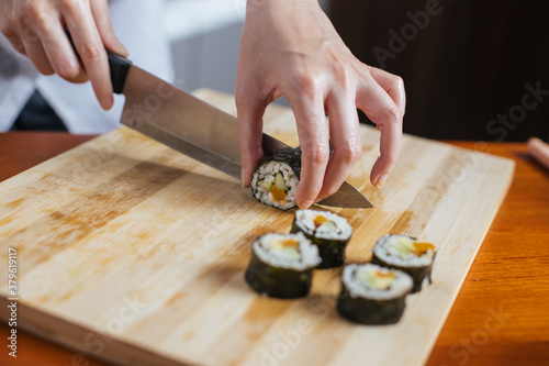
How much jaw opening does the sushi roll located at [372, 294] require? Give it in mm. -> Roughly 37 mm.
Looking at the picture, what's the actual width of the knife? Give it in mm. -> I'd estimate 37 mm.
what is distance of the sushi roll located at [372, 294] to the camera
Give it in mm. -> About 459 mm.
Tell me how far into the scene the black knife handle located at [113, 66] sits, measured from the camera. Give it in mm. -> It's roughly 597 mm from the lens.
